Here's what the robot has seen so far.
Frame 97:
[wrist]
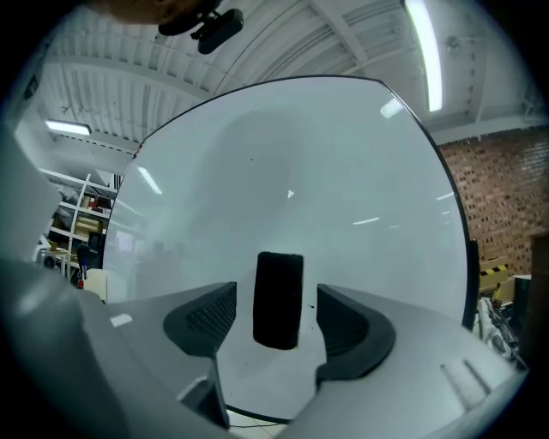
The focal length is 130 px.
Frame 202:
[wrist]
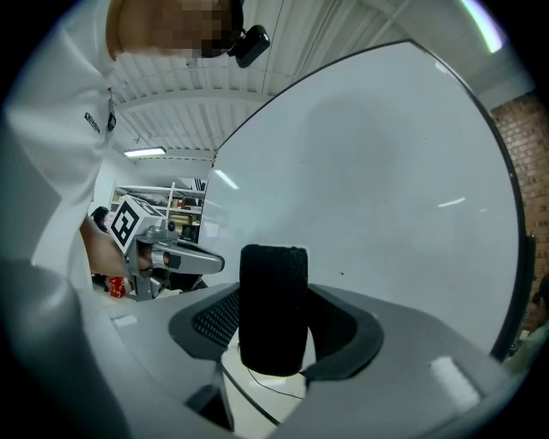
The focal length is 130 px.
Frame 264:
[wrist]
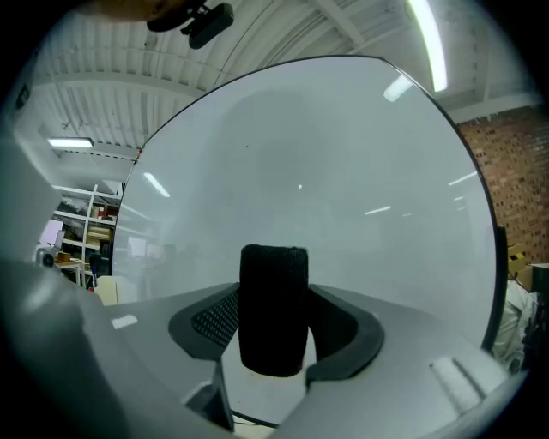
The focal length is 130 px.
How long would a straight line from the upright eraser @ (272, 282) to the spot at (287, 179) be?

12.7 centimetres

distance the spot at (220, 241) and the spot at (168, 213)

16.4 centimetres

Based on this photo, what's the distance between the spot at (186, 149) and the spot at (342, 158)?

35.1 centimetres

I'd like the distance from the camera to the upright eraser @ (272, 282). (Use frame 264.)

9.6 centimetres

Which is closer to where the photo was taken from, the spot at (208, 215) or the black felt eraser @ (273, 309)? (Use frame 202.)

the black felt eraser @ (273, 309)

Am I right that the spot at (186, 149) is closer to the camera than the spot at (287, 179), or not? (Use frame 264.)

no

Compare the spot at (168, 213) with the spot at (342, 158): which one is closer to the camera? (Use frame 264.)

the spot at (342, 158)

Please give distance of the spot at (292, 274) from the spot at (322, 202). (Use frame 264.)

9.1 centimetres

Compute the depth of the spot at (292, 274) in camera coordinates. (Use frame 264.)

9.5 centimetres

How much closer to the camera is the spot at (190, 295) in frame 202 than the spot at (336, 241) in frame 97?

9.7 centimetres

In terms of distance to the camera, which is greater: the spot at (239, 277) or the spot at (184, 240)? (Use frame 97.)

the spot at (184, 240)

